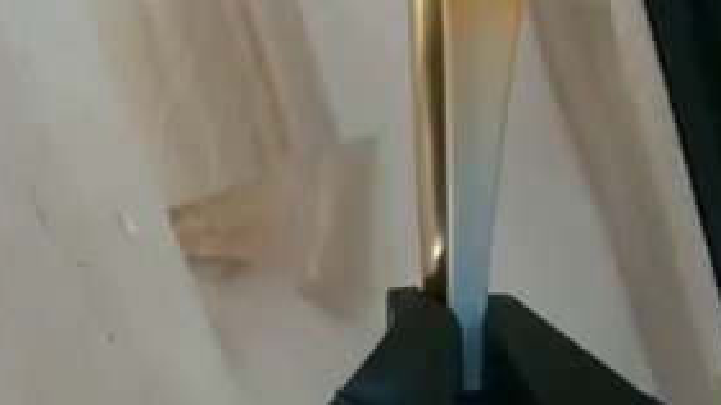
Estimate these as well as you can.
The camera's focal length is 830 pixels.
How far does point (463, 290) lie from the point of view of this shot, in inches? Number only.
3.8

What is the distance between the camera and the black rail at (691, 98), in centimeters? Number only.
16.1

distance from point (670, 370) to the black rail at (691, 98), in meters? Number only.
0.056

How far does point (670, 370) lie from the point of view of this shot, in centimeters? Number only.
17.1

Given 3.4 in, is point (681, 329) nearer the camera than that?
nope

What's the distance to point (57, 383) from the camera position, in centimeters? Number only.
15.0

